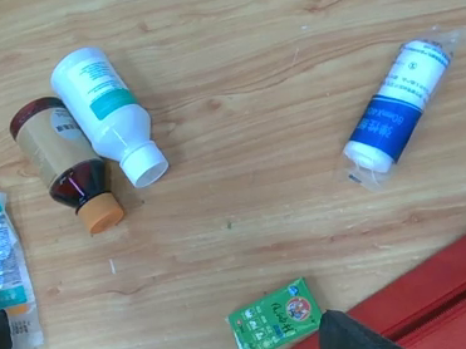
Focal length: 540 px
Tell me the distance from the viewpoint to the small green packet. (Unit: cm)
Approx. 35.3 cm
the small green packet, width
(Unit: cm)
Approx. 3.2 cm
Measure longest side of the small green packet. (Unit: cm)
Approx. 5.7 cm
